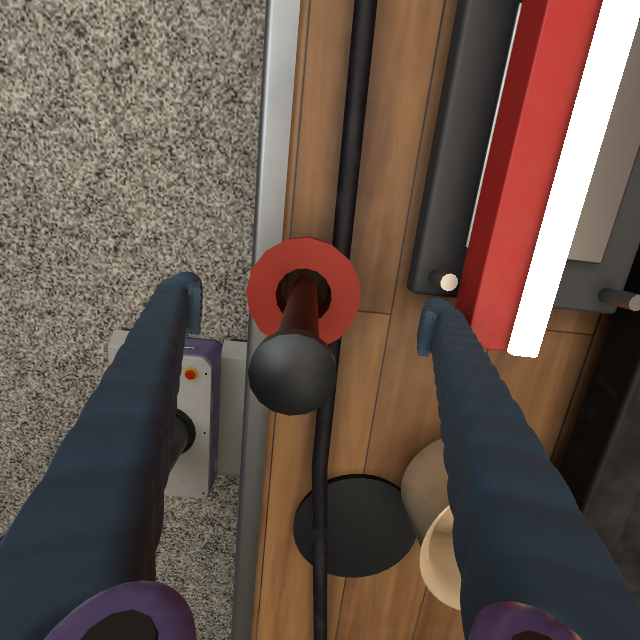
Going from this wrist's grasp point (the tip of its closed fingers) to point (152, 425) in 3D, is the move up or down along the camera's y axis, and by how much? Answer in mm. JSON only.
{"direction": "down", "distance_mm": 37}

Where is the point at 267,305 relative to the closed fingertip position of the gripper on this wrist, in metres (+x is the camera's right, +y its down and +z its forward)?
(-0.044, -0.005, 0.020)

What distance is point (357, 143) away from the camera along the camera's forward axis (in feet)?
1.021

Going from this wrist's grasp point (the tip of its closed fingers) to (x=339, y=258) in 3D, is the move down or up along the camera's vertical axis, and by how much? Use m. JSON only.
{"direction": "up", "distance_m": 0.049}

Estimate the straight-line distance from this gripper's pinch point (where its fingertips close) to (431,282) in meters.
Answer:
0.124

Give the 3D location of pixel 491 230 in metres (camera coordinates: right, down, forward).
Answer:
(0.135, -0.070, 0.264)

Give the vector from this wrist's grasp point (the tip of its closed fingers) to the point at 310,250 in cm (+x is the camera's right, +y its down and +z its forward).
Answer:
(-0.2, -5.6, 0.7)

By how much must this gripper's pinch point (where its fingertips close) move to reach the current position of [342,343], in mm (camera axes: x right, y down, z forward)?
(33, 36, 85)

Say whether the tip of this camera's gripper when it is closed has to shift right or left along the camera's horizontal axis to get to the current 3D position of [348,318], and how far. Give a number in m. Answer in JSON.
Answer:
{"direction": "right", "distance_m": 0.034}

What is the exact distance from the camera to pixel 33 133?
1.122 m

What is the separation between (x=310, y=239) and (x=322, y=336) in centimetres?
9.4

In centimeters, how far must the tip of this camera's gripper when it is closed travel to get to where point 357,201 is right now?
13.0

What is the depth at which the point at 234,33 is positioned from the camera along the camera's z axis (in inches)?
41.65

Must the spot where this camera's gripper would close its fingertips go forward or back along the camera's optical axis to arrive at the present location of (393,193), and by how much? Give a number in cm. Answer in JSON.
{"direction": "forward", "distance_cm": 4.2}

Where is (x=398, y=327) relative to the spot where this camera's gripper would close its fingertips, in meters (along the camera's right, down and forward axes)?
(0.096, 0.017, 0.081)

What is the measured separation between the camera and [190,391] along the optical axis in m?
1.125

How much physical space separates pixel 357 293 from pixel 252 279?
0.100 meters

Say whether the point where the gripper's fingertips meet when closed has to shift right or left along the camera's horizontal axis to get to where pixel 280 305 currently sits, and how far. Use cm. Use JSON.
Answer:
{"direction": "left", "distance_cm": 3.3}

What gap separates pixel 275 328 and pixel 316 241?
9.3 centimetres

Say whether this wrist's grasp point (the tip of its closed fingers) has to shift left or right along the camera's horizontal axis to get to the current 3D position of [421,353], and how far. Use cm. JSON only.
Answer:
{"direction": "right", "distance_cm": 8.9}
